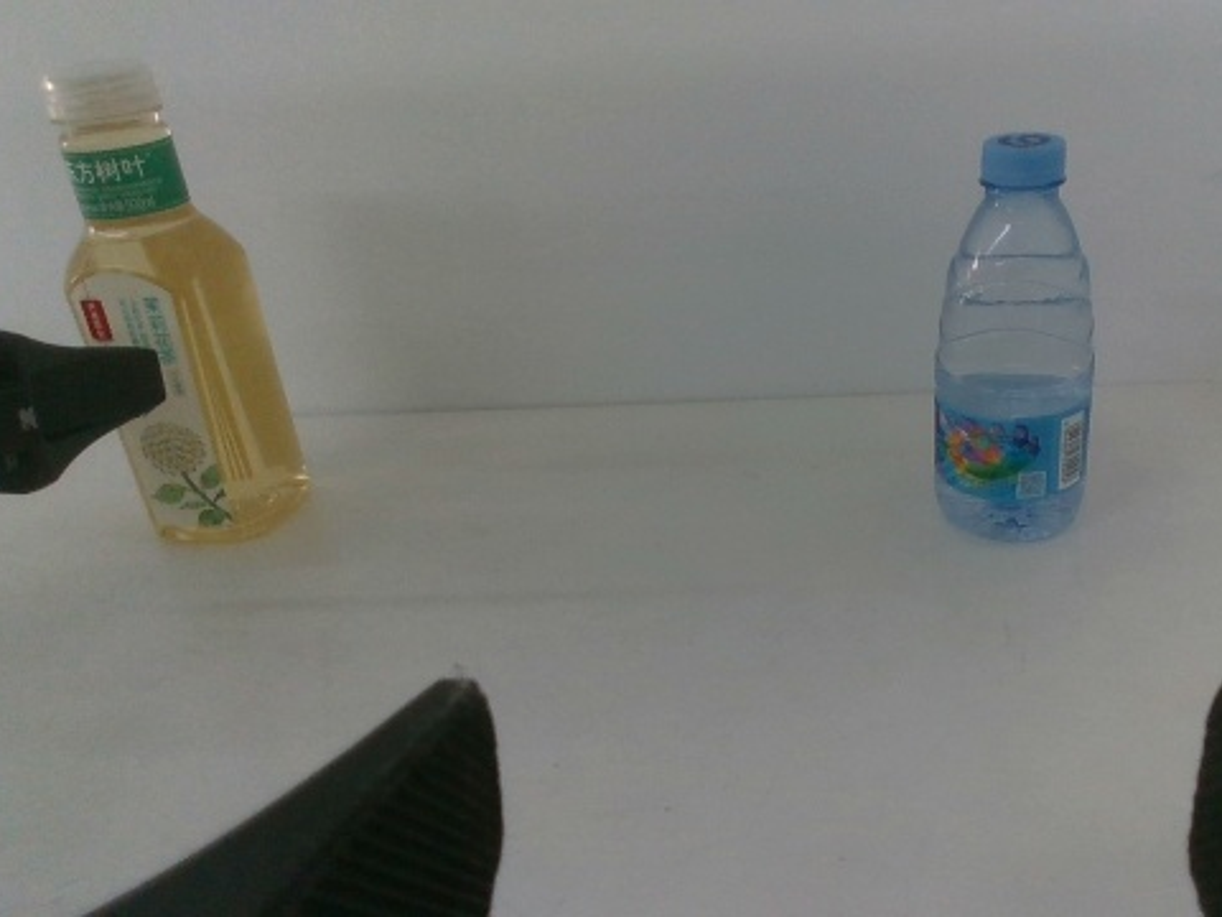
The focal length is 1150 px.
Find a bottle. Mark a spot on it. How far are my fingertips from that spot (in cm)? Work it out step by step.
Where the fingertips would meet: pixel (850, 763), depth ≈ 11.9 cm
Bottle: pixel (161, 284), depth ≈ 47.8 cm
Forward = object depth − fingertip depth = 47.8 − 11.9 = 35.9 cm
Right of the fingertips ≈ -26.4 cm
Down from the fingertips ≈ -10.2 cm
Straight-line distance = √(forward² + right² + down²) = √(35.9² + (-26.4)² + (-10.2)²) = 45.7 cm
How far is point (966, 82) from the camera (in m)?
0.58
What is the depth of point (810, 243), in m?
0.62
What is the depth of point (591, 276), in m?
0.64
